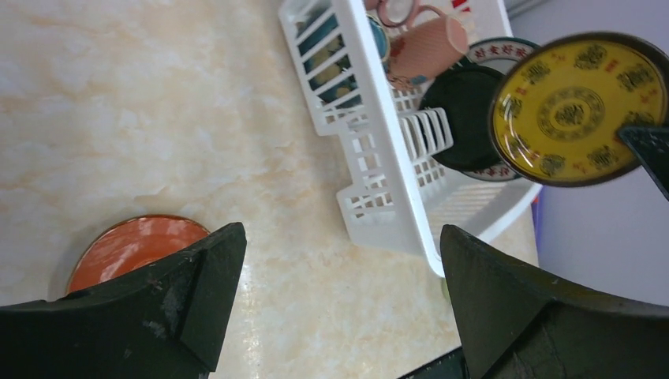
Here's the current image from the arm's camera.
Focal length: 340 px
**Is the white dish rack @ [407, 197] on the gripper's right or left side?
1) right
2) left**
1)

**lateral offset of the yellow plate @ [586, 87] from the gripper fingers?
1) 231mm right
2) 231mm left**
1)

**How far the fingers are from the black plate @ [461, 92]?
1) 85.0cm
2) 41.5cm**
2)

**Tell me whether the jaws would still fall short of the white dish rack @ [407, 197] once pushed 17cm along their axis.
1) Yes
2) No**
2)

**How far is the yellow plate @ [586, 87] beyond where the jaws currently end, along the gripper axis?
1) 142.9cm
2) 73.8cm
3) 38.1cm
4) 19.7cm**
4)

